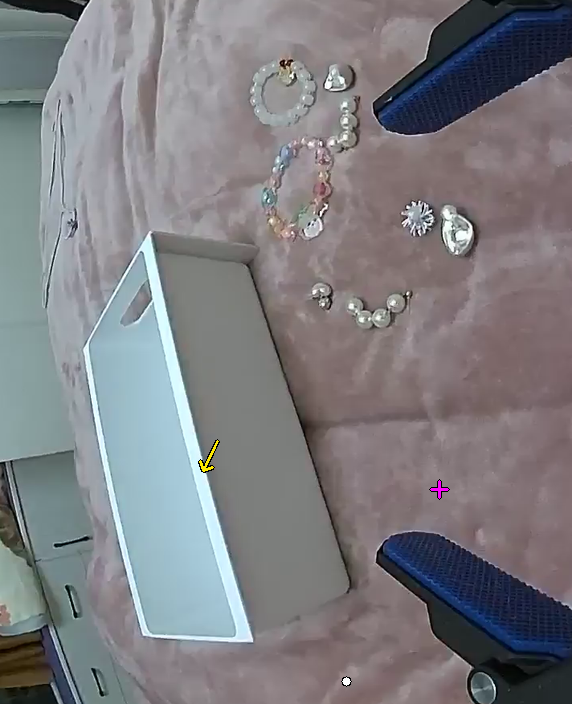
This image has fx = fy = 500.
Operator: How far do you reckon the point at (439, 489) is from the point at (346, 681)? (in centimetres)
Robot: About 18.1 cm.
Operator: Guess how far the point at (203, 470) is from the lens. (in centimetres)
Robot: I'd say 28.4 cm.
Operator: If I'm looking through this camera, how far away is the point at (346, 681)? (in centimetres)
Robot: Close to 31.5 cm.
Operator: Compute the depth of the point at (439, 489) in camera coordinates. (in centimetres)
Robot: Approximately 27.1 cm.
